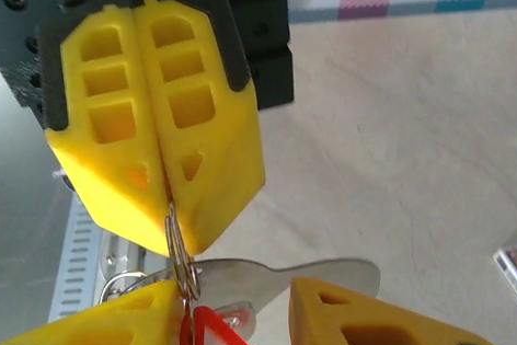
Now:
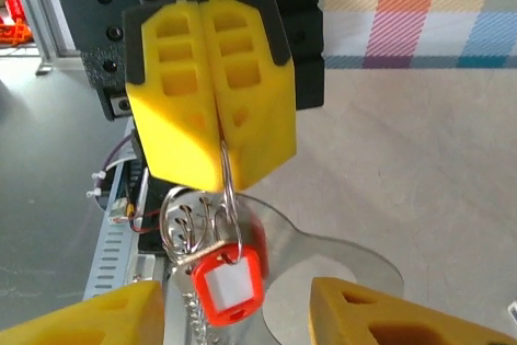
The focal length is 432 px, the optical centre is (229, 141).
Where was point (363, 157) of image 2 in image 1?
[341, 113]
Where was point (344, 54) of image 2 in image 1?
[317, 7]
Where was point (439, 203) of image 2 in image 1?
[421, 155]
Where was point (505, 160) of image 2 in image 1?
[487, 106]
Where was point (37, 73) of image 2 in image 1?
out of view
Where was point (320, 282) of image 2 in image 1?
on the gripper
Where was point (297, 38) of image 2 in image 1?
moved
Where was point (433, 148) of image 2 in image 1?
[412, 99]
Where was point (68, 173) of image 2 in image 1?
[32, 154]
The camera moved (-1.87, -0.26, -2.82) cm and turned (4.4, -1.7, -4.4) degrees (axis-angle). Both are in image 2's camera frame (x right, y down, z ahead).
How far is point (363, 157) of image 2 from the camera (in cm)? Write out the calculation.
In image 1: (341, 113)
Lens distortion: small
Corrected for the turn = (341, 113) rotated by (-4.4, 1.7, 4.4) degrees = (355, 155)
Disparity in x = 355 - 363 = -8 px, too small to triangulate
Estimated depth ≈ 58.5 cm
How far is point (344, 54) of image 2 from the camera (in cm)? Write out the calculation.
In image 1: (317, 7)
Lens distortion: small
Corrected for the turn = (317, 7) rotated by (-4.4, 1.7, 4.4) degrees = (337, 49)
Disparity in x = 337 - 344 = -7 px, too small to triangulate
Estimated depth ≈ 78.1 cm
